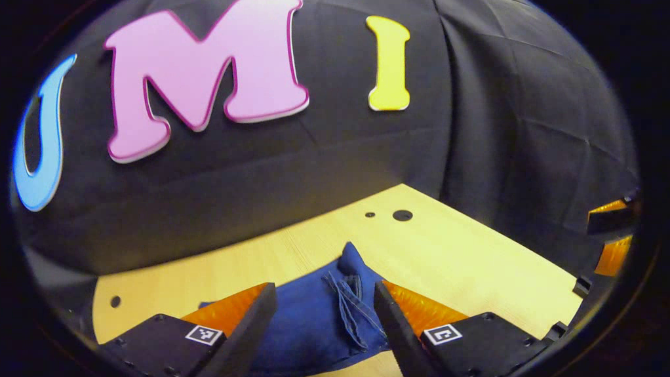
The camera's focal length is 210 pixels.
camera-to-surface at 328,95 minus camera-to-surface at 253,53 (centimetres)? 10.5
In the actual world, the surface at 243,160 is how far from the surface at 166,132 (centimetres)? 13.2
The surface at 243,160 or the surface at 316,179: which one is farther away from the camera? surface at 316,179
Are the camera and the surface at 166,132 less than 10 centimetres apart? no
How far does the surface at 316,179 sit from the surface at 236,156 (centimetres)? 17.0
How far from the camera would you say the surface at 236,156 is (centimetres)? 28.6
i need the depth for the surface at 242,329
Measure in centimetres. 6.6
